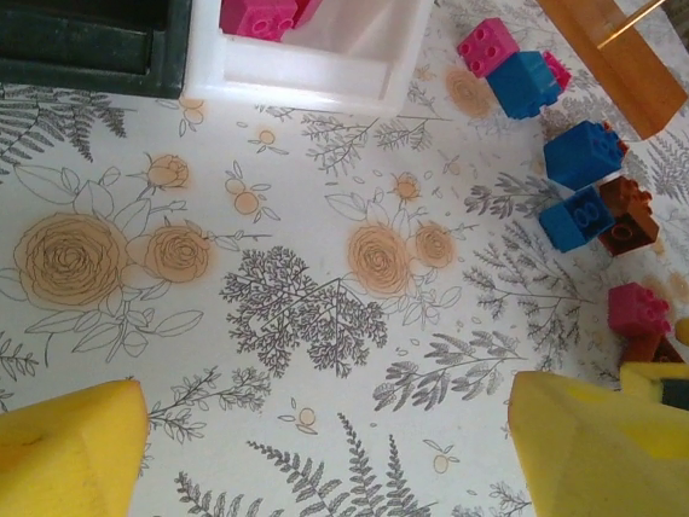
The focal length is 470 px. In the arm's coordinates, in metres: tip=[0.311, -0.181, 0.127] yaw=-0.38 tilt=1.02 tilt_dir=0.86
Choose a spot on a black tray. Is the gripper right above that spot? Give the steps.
Black tray: at (50, 58)
Going straight down, the gripper lands at: (194, 437)
Offset right in the image ≈ -0.079 m
Offset up in the image ≈ 0.128 m
Image right, in the arm's axes = (cos(yaw), sin(yaw)) = (cos(-0.38), sin(-0.38)) = (0.929, -0.371)
Image up, in the arm's axes = (-sin(yaw), cos(yaw)) = (0.371, 0.929)
Move = offset right * image right + offset up * image up = -0.079 * (0.929, -0.371) + 0.128 * (0.371, 0.929) = (-0.026, 0.148) m
New position = tip + move = (0.311, -0.181) + (-0.026, 0.148) = (0.285, -0.033) m
Distance to move = sqrt((-0.026)^2 + 0.148^2) = 0.150 m
Lined up (within 0.02 m)? 0.150 >= 0.02, so no
